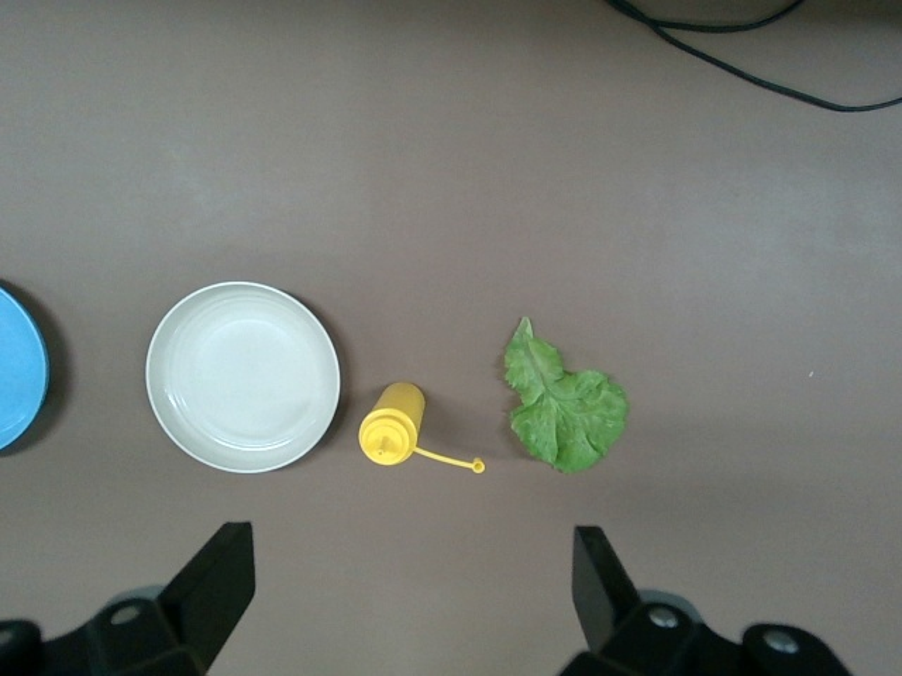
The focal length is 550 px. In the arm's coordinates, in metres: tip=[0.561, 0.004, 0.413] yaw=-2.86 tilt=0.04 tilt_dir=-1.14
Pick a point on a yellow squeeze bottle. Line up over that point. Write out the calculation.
Yellow squeeze bottle: pixel (389, 428)
Where the gripper would land: (443, 366)
Offset right in the image: about -0.040 m
Offset up in the image: about -0.030 m
Image right, in the arm's axes = (cos(yaw), sin(yaw)) = (cos(-2.86), sin(-2.86)) = (-0.961, -0.278)
Image up, in the arm's axes = (-sin(yaw), cos(yaw)) = (0.278, -0.961)
Move = offset right * image right + offset up * image up = -0.040 * (-0.961, -0.278) + (-0.030) * (0.278, -0.961) = (0.030, 0.040) m
Goal = tip + move = (0.561, 0.004) + (0.030, 0.040) = (0.591, 0.044) m
Distance to move = sqrt(0.030^2 + 0.040^2) = 0.050 m
Lined up before moving (within 0.02 m)? 0.050 >= 0.02, so no
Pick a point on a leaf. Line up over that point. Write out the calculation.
Leaf: pixel (568, 421)
Where the gripper would land: (443, 366)
Offset right in the image: about 0.129 m
Offset up in the image: about -0.058 m
Image right, in the arm's axes = (cos(yaw), sin(yaw)) = (cos(-2.86), sin(-2.86)) = (-0.961, -0.278)
Image up, in the arm's axes = (-sin(yaw), cos(yaw)) = (0.278, -0.961)
Move = offset right * image right + offset up * image up = 0.129 * (-0.961, -0.278) + (-0.058) * (0.278, -0.961) = (-0.140, 0.020) m
Goal = tip + move = (0.561, 0.004) + (-0.140, 0.020) = (0.421, 0.024) m
Distance to move = sqrt((-0.140)^2 + 0.020^2) = 0.141 m
Lined up before moving (within 0.02 m)? 0.141 >= 0.02, so no
